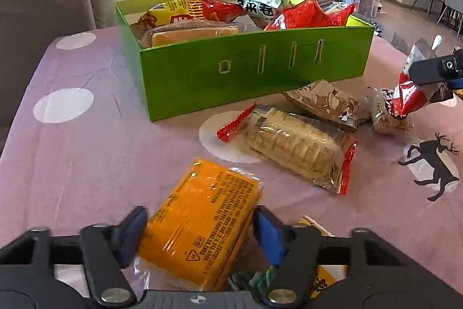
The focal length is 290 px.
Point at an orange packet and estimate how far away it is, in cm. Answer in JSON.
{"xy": [204, 226], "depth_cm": 12.5}
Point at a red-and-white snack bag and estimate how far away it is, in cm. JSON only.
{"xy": [407, 93], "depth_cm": 17.8}
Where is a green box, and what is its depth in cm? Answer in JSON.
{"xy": [236, 74], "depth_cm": 24.7}
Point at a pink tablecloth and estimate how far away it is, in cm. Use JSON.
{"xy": [77, 165], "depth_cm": 21.0}
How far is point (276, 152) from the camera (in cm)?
19.8
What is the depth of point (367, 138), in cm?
22.4
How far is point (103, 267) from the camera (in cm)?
7.3
